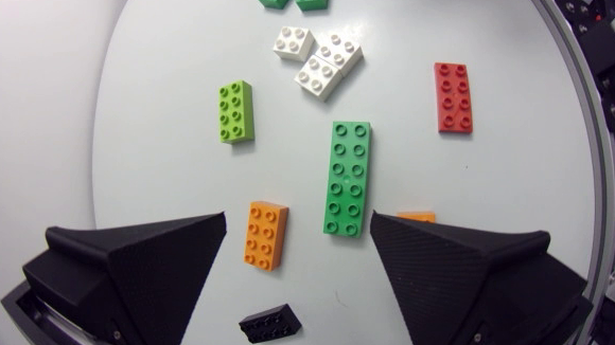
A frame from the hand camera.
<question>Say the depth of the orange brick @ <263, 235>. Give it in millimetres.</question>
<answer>about 214 millimetres</answer>
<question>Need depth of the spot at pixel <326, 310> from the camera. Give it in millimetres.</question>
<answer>about 213 millimetres</answer>
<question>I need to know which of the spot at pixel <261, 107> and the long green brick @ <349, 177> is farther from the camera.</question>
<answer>the spot at pixel <261, 107></answer>
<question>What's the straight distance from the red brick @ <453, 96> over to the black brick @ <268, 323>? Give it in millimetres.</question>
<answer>about 276 millimetres</answer>
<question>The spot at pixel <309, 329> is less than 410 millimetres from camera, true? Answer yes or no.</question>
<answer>yes</answer>
